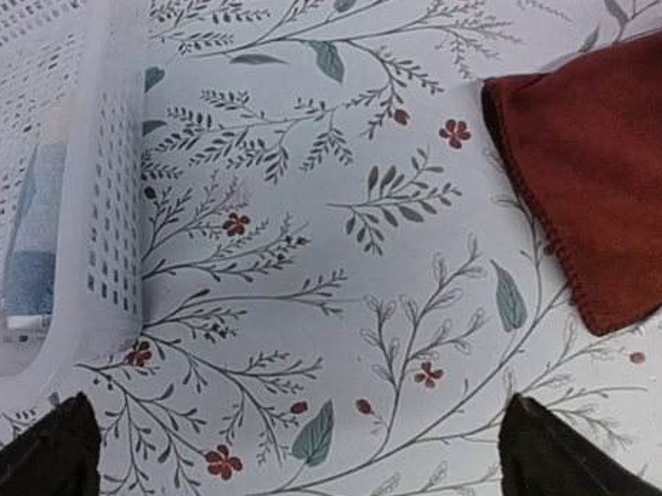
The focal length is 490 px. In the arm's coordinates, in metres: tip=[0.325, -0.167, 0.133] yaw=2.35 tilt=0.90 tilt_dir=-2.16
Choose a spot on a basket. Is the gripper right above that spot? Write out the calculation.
Basket: pixel (33, 22)
Going straight down, the gripper lands at: (368, 410)
Gap right in the image: about -0.270 m
Gap up in the image: about 0.292 m
Image right, in the arm's axes = (cos(yaw), sin(yaw)) = (cos(2.35), sin(2.35)) = (-0.703, 0.711)
Image up, in the arm's axes = (-sin(yaw), cos(yaw)) = (-0.711, -0.703)
Move = gap right * image right + gap up * image up = -0.270 * (-0.703, 0.711) + 0.292 * (-0.711, -0.703) = (-0.018, -0.397) m
Target = tip + move = (0.325, -0.167) + (-0.018, -0.397) = (0.307, -0.564) m
Distance to move = sqrt((-0.018)^2 + (-0.397)^2) = 0.397 m
Lined up (within 0.02 m)? 0.397 >= 0.02, so no
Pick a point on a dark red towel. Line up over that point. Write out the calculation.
Dark red towel: pixel (631, 146)
Going straight down, the gripper lands at: (368, 410)
Gap right in the image: about 0.144 m
Gap up in the image: about 0.112 m
Image right, in the arm's axes = (cos(yaw), sin(yaw)) = (cos(2.35), sin(2.35)) = (-0.703, 0.711)
Image up, in the arm's axes = (-sin(yaw), cos(yaw)) = (-0.711, -0.703)
Move = gap right * image right + gap up * image up = 0.144 * (-0.703, 0.711) + 0.112 * (-0.711, -0.703) = (-0.181, 0.024) m
Target = tip + move = (0.325, -0.167) + (-0.181, 0.024) = (0.144, -0.143) m
Distance to move = sqrt((-0.181)^2 + 0.024^2) = 0.183 m
Lined up already (within 0.02 m)? 0.183 >= 0.02, so no
